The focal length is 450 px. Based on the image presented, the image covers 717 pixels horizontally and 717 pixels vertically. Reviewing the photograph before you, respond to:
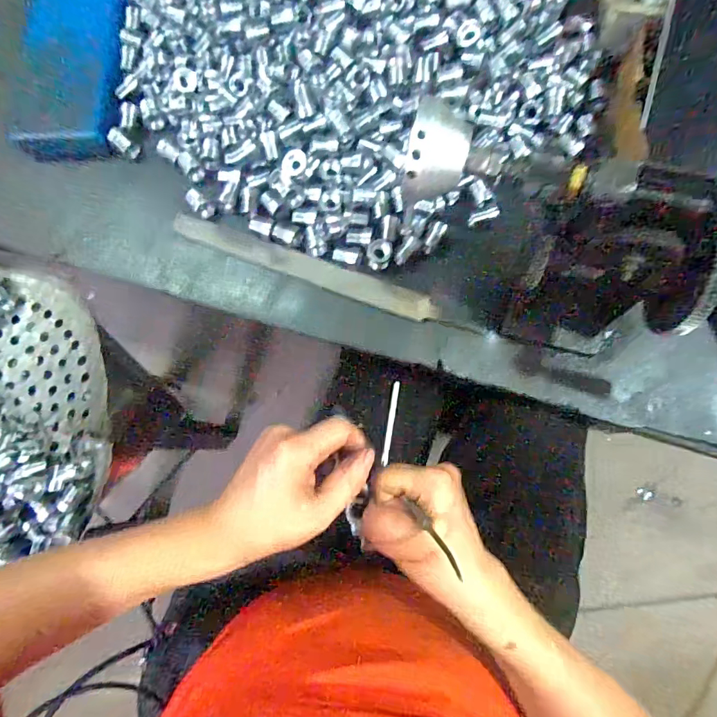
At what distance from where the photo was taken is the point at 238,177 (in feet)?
1.359

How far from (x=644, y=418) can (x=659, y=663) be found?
87.4cm

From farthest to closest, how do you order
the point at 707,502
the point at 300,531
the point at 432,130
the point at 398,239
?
the point at 707,502, the point at 398,239, the point at 300,531, the point at 432,130

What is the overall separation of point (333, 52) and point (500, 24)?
0.164 m

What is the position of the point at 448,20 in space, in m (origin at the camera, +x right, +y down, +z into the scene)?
(0.086, -0.324, 0.428)

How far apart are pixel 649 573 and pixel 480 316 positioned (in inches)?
35.45

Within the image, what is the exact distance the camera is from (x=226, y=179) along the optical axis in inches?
16.40

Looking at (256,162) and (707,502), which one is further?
(707,502)

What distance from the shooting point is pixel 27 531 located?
0.393 meters

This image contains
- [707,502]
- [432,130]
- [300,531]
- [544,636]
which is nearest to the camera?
[432,130]

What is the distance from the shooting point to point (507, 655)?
0.286 m

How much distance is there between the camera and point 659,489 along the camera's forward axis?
37.24 inches

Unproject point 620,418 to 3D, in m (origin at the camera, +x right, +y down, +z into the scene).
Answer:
(0.228, 0.052, 0.388)

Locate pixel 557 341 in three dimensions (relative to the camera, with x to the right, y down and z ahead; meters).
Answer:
(0.174, -0.015, 0.389)

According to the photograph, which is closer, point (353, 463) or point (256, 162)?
point (353, 463)

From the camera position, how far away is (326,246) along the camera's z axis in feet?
1.315

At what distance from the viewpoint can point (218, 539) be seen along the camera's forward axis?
0.279m

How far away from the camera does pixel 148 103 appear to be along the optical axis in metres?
0.441

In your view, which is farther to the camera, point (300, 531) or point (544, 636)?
point (544, 636)

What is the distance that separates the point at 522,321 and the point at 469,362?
5.7cm

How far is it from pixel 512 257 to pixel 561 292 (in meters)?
0.051

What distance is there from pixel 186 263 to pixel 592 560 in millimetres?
1074

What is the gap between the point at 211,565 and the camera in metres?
0.275
